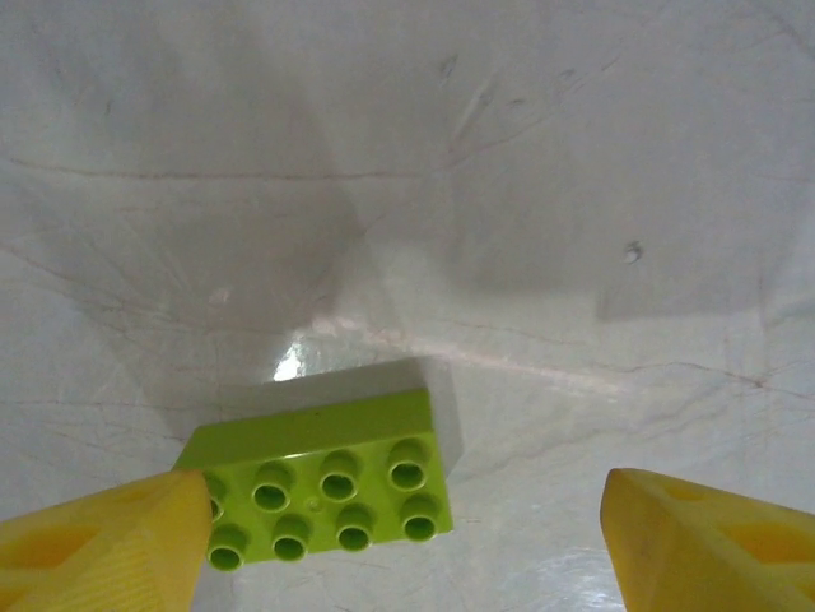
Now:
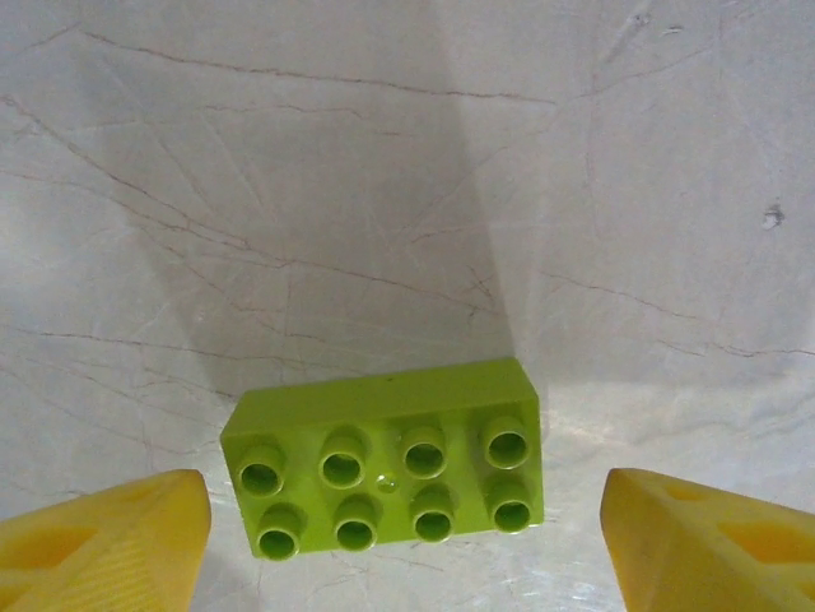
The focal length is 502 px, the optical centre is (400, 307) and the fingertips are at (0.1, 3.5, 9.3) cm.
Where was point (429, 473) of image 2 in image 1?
[343, 497]
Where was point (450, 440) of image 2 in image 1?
[362, 467]
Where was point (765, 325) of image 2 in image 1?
[642, 344]
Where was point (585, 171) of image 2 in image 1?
[456, 230]
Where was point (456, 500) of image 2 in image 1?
[374, 515]
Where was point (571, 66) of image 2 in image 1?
[429, 144]
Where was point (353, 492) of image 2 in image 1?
[285, 514]
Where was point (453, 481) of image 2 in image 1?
[370, 500]
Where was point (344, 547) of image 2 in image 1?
[280, 559]
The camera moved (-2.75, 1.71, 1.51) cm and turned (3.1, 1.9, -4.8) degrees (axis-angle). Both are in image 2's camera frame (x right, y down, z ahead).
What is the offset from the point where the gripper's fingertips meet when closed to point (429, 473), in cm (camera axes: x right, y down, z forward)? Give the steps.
Match in image 1: (343, 497)
Lens distortion: small
Corrected for the turn = (343, 497) rotated by (-3.1, -1.9, 4.8) degrees = (307, 523)
Parallax in x = 307 - 429 = -122 px
Pixels from centre = 307 - 400 = -93 px
Depth = (focal length * move right - pixels from centre * move ahead) / parallax = (502 * (-2.75) - (-93) * 1.51) / (-122) = (-1380.5 - (-140.43)) / (-122) = -1240.07 / (-122) = 10.2 cm
Right of the camera = (x - centre x) * depth / focal length = (429 - 400) * 10.2 / 502 = 0.6 cm
Down from the camera = (y - centre y) * depth / focal length = (473 - 307) * 10.2 / 502 = 3.4 cm
From the fingertips = (right, down, depth) - fingertips = (0.6, 3.4, 10.2) - (0.1, 3.5, 9.3) = (0.5, -0.1, 0.9) cm
If I closed now, would that point be between the fingertips? maybe
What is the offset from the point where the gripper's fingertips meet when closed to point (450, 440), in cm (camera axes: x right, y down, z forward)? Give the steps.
Match in image 1: (362, 467)
Lens distortion: small
Corrected for the turn = (362, 467) rotated by (-3.1, -1.9, 4.8) degrees = (330, 494)
Parallax in x = 330 - 450 = -120 px
Pixels from centre = 330 - 400 = -70 px
Depth = (focal length * move right - pixels from centre * move ahead) / parallax = (502 * (-2.75) - (-70) * 1.51) / (-120) = (-1380.5 - (-105.7)) / (-120) = -1274.8 / (-120) = 10.6 cm
Right of the camera = (x - centre x) * depth / focal length = (450 - 400) * 10.6 / 502 = 1.1 cm
Down from the camera = (y - centre y) * depth / focal length = (440 - 307) * 10.6 / 502 = 2.8 cm
From the fingertips = (right, down, depth) - fingertips = (1.1, 2.8, 10.6) - (0.1, 3.5, 9.3) = (1.0, -0.7, 1.3) cm
If I closed now, would that point be between the fingertips? maybe
